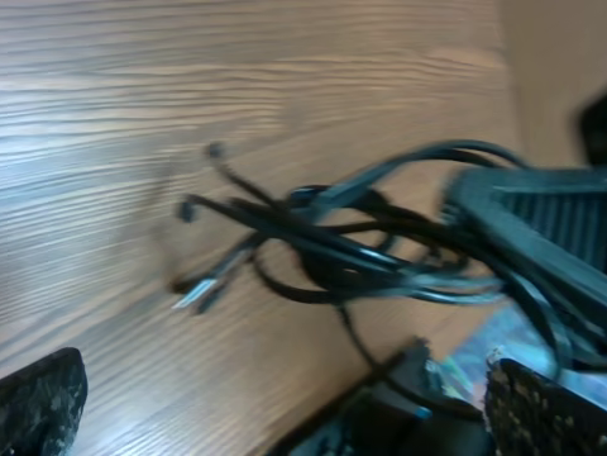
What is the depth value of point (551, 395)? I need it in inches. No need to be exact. About 3 inches from the camera.
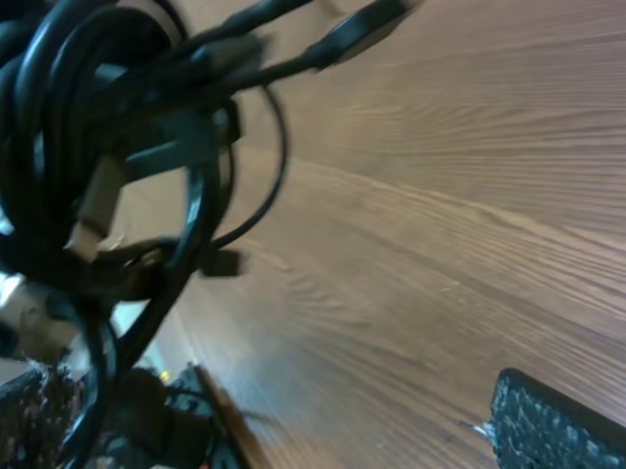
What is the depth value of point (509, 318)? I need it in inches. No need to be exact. About 14 inches from the camera.
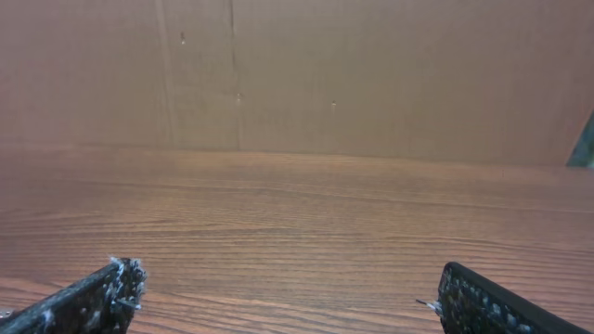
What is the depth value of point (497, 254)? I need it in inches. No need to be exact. About 14 inches from the camera.
